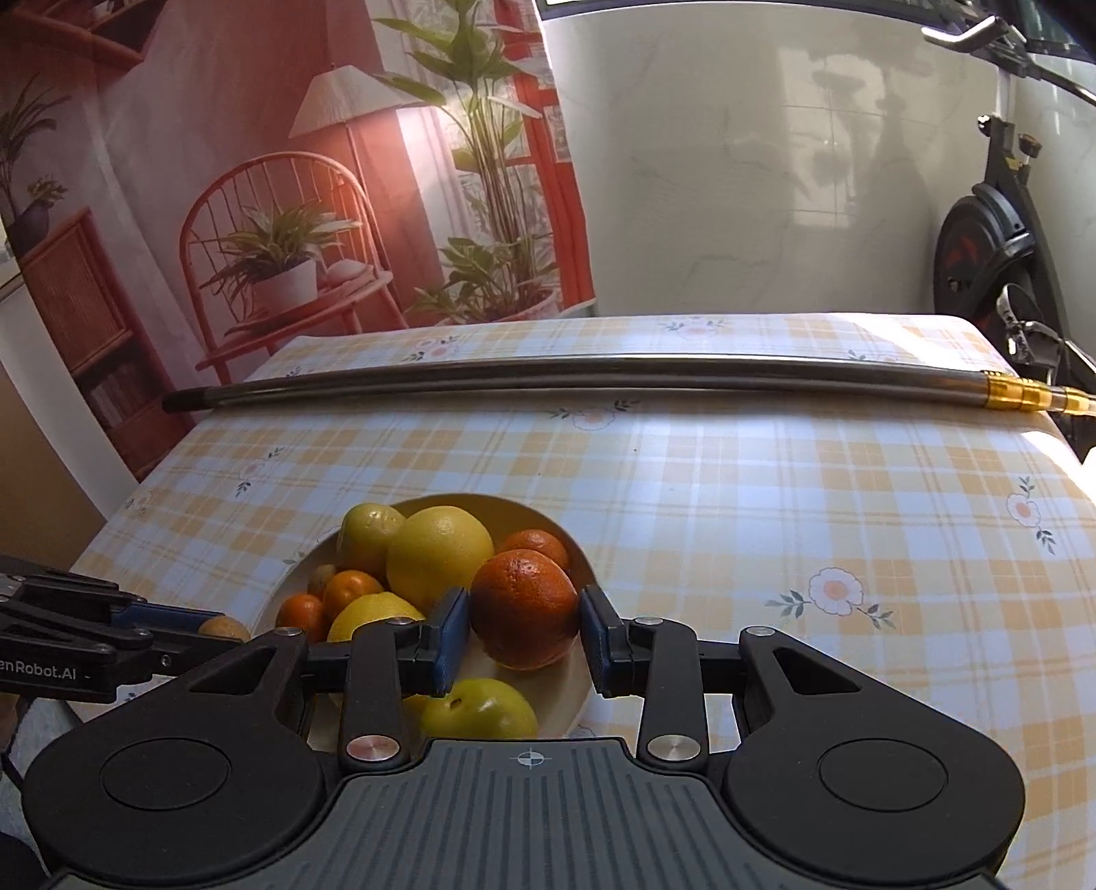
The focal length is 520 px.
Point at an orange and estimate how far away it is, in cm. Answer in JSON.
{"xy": [522, 604], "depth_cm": 12.5}
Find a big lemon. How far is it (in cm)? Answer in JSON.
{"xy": [443, 545], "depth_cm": 24.6}
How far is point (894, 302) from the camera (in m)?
1.160
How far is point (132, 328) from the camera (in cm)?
79.1
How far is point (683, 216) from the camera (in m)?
1.238
